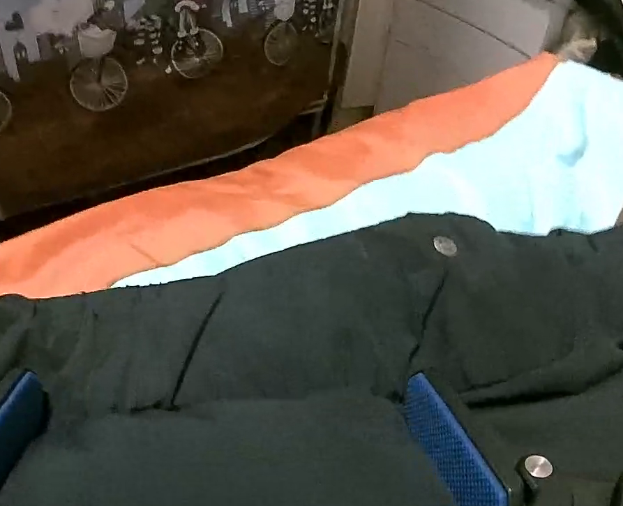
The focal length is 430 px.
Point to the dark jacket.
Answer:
(287, 336)

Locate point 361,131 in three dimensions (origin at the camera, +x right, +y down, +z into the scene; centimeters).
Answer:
(4.8, -10.9, 38.2)

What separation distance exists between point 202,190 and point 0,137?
1.419 ft

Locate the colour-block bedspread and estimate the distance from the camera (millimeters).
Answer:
(217,204), 279 millimeters

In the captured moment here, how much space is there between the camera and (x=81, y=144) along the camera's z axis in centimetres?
59.6

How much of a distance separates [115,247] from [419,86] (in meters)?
0.928

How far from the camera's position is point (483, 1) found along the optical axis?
0.730m

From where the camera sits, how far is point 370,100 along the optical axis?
1.107 m

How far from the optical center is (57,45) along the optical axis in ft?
1.506

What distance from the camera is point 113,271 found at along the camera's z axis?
0.213 meters

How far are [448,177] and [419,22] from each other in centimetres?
75.9

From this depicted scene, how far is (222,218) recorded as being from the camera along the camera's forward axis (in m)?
0.263

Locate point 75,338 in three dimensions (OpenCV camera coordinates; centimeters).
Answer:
(-8.3, 3.1, 13.4)

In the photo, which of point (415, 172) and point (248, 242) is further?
point (415, 172)

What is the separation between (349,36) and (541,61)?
22.48 inches

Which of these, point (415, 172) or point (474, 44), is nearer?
point (415, 172)

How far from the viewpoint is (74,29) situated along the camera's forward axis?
0.462 metres

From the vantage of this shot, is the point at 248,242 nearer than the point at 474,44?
Yes

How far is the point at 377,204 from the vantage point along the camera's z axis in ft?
0.923
